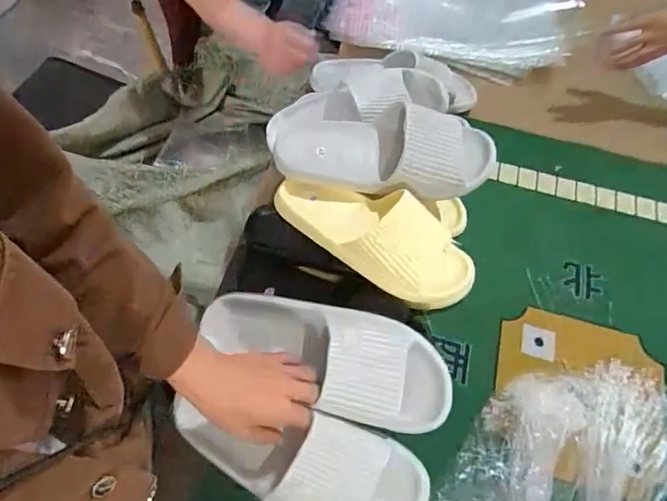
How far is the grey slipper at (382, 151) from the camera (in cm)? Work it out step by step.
Edges: (268, 137), (495, 158)
Actual size across the view ≈ 29.2 cm
Apparent size = sqrt((495 - 268)^2 + (158 - 137)^2) = 228 px
Focal length ≈ 470 px
Distance from the camera = focal length * actual size / apparent size = 470 * 29.2 / 228 = 60.2 cm
